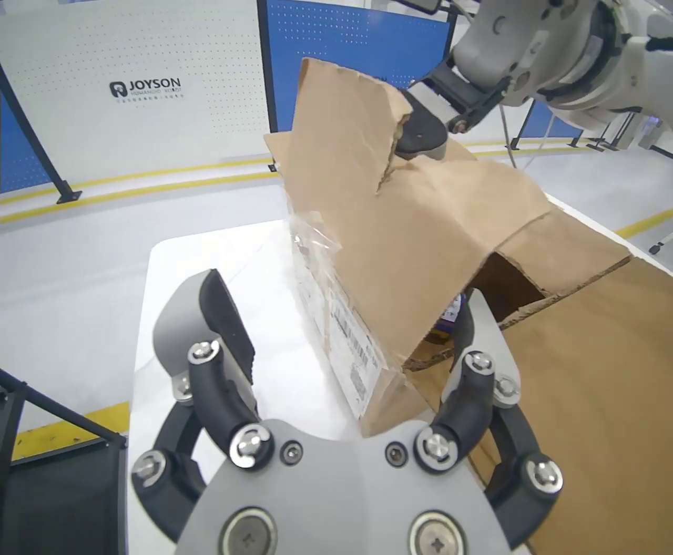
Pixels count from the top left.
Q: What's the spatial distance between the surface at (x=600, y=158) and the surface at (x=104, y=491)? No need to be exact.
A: 5.2 meters
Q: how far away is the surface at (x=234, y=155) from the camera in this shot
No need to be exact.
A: 1.9 meters
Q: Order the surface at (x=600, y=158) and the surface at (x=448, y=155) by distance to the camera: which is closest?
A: the surface at (x=448, y=155)
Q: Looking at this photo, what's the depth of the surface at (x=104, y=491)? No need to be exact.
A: 0.6 meters
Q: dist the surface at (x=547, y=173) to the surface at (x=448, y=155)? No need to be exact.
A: 3.0 meters
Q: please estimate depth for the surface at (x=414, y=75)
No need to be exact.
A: 2.0 meters
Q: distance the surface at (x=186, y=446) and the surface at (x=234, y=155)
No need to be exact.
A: 2.3 meters
